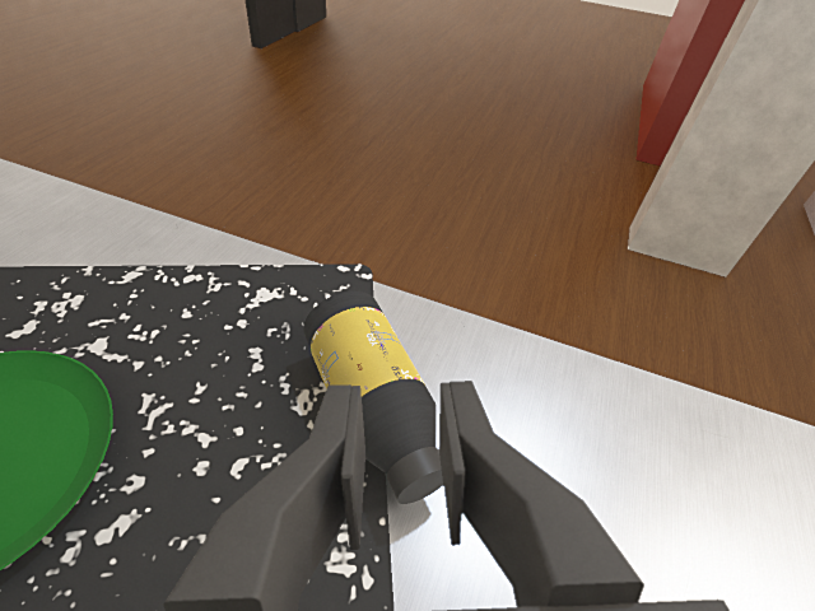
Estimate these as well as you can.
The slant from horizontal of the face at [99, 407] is 32°.
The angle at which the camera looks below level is 46°.
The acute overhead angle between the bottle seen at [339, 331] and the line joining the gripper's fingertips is 67°.
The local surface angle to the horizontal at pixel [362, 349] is 9°.
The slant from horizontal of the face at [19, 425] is 0°.
